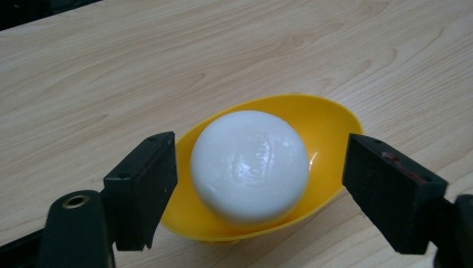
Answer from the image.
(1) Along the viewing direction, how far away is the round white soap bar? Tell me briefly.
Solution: Around 12.5 centimetres.
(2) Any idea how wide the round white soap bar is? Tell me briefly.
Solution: Just about 6.1 centimetres.
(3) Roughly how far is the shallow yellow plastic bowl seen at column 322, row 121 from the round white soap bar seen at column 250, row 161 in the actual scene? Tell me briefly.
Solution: Estimated: 6.2 centimetres.
